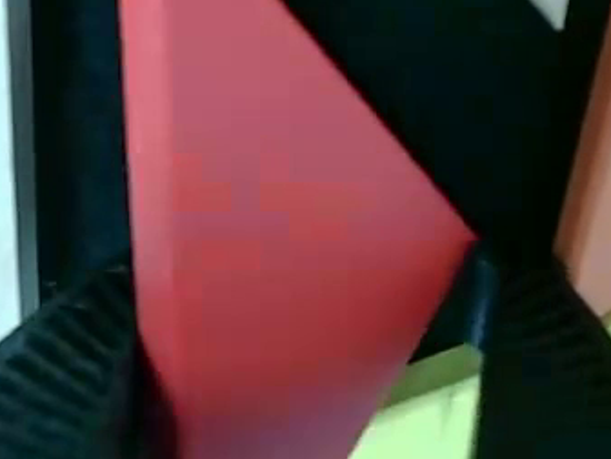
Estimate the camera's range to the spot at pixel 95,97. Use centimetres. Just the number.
11

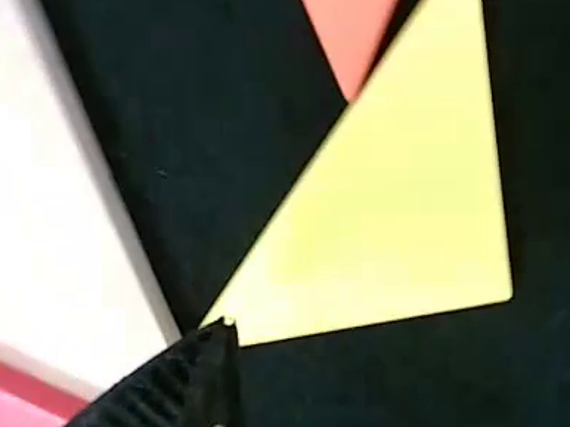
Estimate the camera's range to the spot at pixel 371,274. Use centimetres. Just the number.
14

